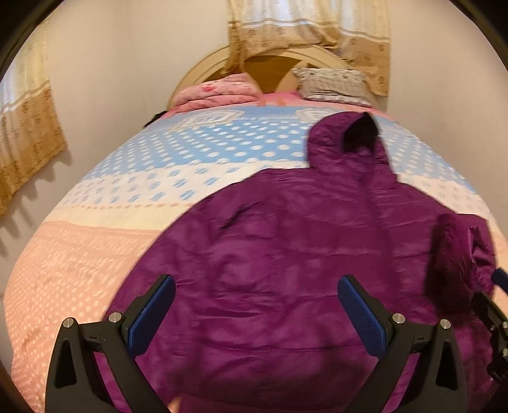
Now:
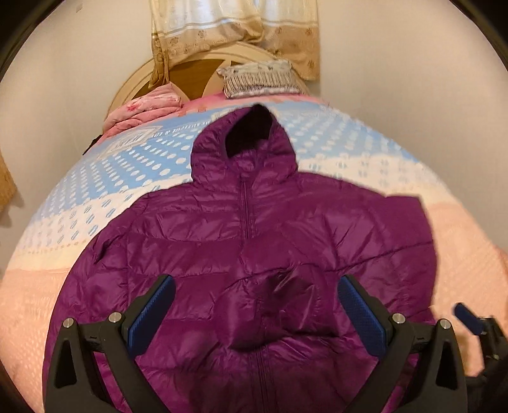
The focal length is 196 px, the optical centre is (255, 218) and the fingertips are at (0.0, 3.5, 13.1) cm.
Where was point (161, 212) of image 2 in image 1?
[295, 190]
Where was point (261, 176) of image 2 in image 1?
[375, 179]
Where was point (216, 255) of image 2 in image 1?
[359, 240]
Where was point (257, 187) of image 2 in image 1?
[374, 187]
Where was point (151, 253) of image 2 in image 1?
[294, 228]
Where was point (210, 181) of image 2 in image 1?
[332, 172]
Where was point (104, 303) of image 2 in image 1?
[242, 275]
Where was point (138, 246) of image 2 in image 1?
[279, 219]
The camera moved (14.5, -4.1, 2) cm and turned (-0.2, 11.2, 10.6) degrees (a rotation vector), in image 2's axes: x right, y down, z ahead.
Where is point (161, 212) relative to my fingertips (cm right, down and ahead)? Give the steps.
Match in image 1: (295, 190)
Lens distortion: too large to triangulate
Depth ≈ 28.8 cm
Right of the camera ≈ -15.1 cm
Down from the camera ≈ -1.0 cm
From the fingertips = (right, down, depth) − fingertips = (-15.1, -1.0, 28.8) − (0.0, 3.5, 13.1) = (-15.1, -4.5, 15.7) cm
Between the fingers? no
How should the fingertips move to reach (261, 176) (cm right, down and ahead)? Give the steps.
Match in image 1: (375, 179)
Lens distortion: too large to triangulate
Depth ≈ 35.6 cm
Right of the camera = (x − centre x) × depth ÷ focal length = (261 − 255) × 35.6 ÷ 196 = 1.1 cm
Down from the camera = (y − centre y) × depth ÷ focal length = (176 − 218) × 35.6 ÷ 196 = -7.6 cm
From the fingertips = (right, down, depth) − fingertips = (1.1, -7.6, 35.6) − (0.0, 3.5, 13.1) = (1.1, -11.1, 22.5) cm
Between the fingers? no
